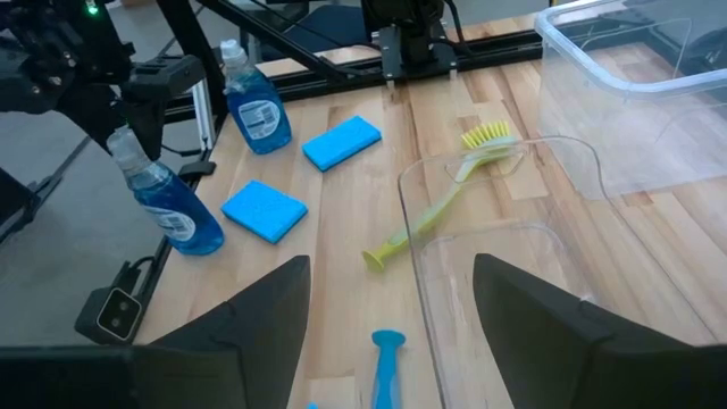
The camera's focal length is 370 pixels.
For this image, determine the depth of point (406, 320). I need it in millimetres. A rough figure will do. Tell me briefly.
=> Roughly 349 millimeters from the viewpoint.
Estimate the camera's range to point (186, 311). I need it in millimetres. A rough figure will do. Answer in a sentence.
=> The depth is 401 millimeters.
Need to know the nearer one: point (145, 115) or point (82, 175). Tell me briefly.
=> point (145, 115)
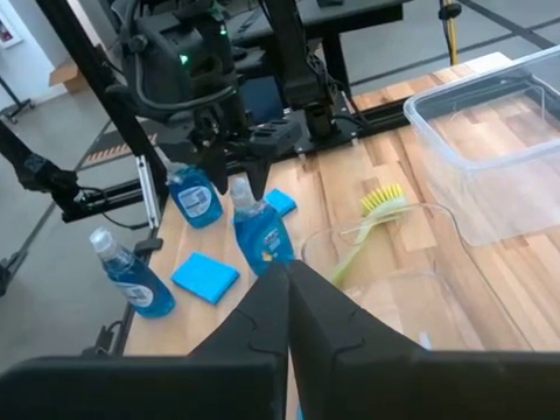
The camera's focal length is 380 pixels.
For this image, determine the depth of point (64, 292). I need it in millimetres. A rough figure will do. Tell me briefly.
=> Roughly 2033 millimeters from the viewpoint.
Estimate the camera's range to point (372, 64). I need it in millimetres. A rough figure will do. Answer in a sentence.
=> The depth is 2941 millimeters.
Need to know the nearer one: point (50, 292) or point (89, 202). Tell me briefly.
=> point (89, 202)
